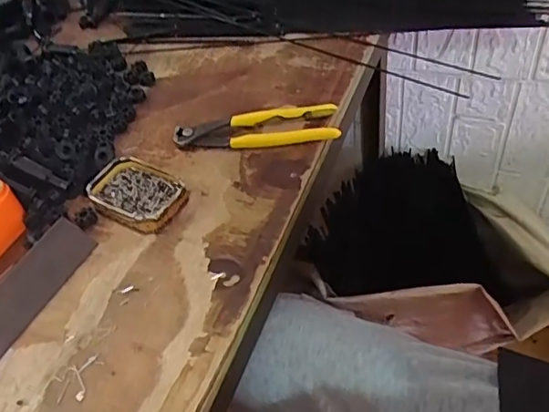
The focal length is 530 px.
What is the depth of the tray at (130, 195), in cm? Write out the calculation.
Opposite edges: (96, 175), (177, 213)
True span across the line of sight ≈ 8.4 cm
Apparent span = sqrt((177 - 96)^2 + (213 - 175)^2) = 89 px
Depth = focal length * true span / apparent span = 530 * 8.4 / 89 = 50.0 cm
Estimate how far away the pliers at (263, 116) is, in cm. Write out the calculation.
Opposite edges: (173, 138), (336, 105)
True span across the line of sight ≈ 16.9 cm
Apparent span = sqrt((336 - 173)^2 + (138 - 105)^2) = 166 px
Depth = focal length * true span / apparent span = 530 * 16.9 / 166 = 54.0 cm
